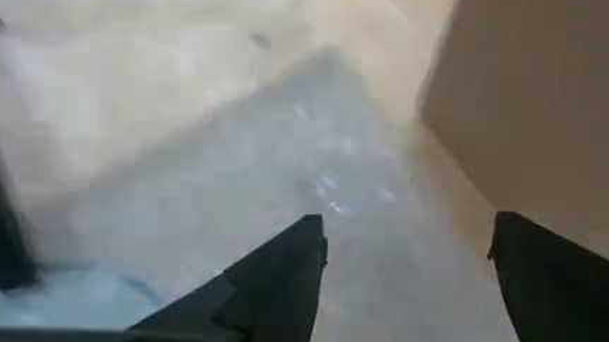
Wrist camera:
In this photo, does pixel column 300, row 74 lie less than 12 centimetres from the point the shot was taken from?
No.
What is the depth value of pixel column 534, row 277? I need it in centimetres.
8.0 centimetres.
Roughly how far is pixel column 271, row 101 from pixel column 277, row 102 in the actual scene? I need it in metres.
0.004 metres.
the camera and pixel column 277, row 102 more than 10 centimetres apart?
Yes.
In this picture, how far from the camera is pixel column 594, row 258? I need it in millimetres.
74 millimetres.
